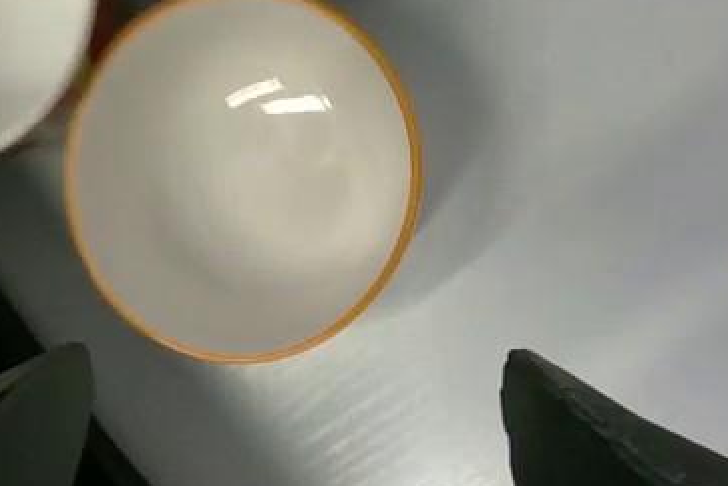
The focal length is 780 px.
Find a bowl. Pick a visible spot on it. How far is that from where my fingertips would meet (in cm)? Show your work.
Where the fingertips would meet: pixel (292, 366), depth ≈ 14.9 cm
Bowl: pixel (245, 142), depth ≈ 28.7 cm
Ahead = object depth − fingertip depth = 28.7 − 14.9 = 13.8 cm
Right of the fingertips ≈ -2.2 cm
Down from the fingertips ≈ -6.5 cm
Straight-line distance = √(ahead² + right² + down²) = √(13.8² + (-2.2)² + (-6.5)²) = 15.4 cm
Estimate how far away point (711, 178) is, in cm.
24.8
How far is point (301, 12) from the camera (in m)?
0.232
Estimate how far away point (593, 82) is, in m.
0.256
